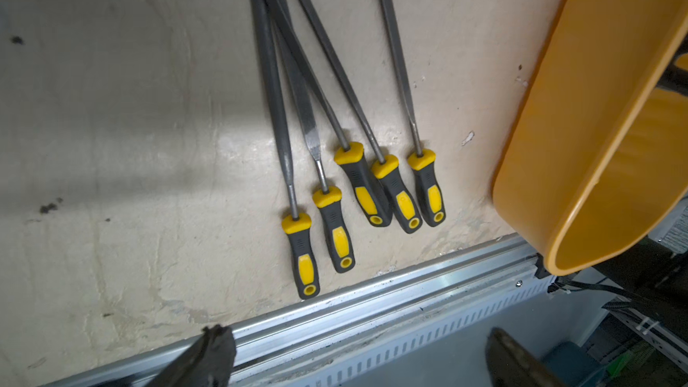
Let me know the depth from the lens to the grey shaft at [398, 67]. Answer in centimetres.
13.3 centimetres.
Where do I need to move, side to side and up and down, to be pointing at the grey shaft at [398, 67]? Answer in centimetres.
1.9 centimetres right, 8.1 centimetres up.
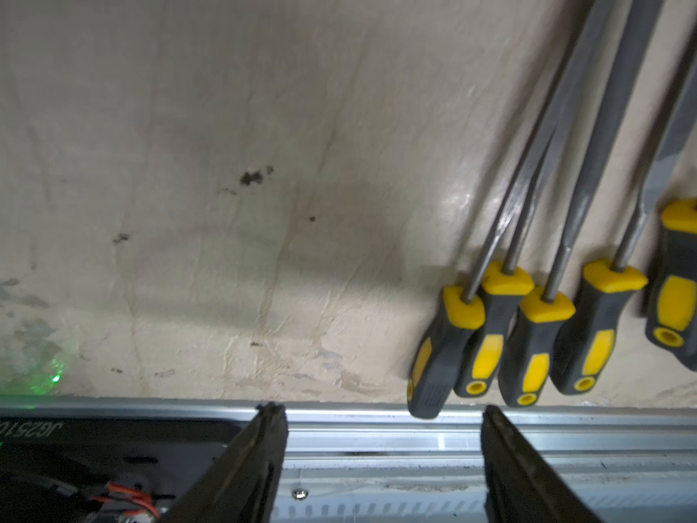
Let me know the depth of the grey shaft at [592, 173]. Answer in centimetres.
7.8 centimetres.
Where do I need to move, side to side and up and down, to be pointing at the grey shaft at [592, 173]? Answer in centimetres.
5.6 centimetres right, 7.1 centimetres up.
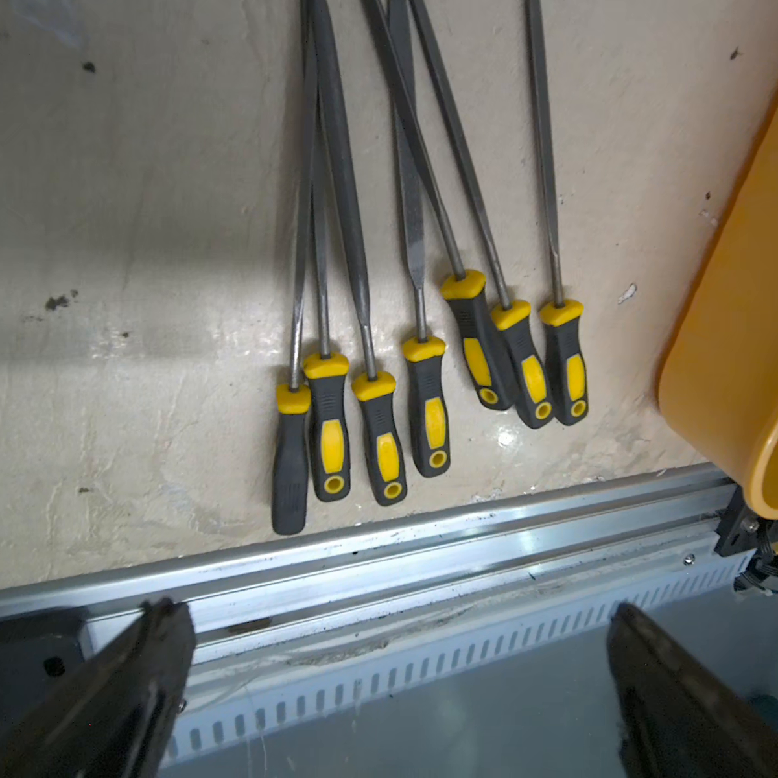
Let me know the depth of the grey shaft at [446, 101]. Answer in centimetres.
14.0 centimetres.
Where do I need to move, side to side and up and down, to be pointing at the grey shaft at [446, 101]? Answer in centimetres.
1.5 centimetres right, 9.9 centimetres up.
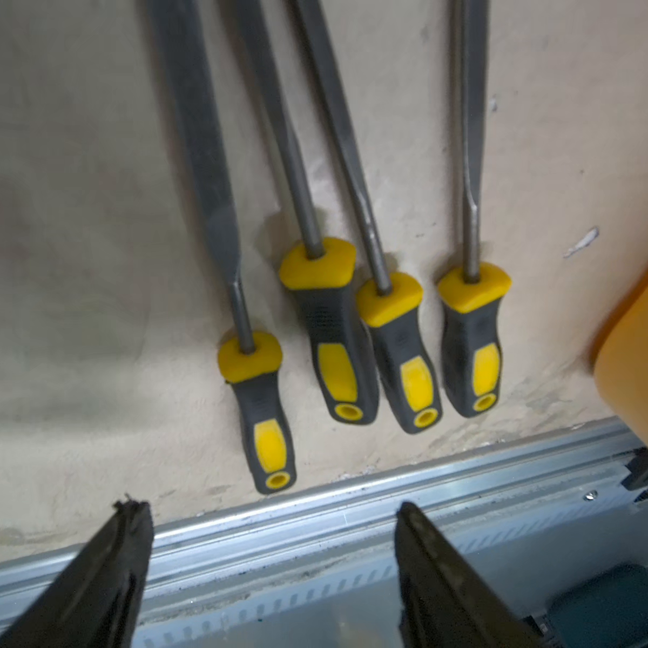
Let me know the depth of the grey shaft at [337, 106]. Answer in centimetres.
6.8 centimetres.
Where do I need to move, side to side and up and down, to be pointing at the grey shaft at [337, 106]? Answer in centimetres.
1.2 centimetres right, 9.0 centimetres up.
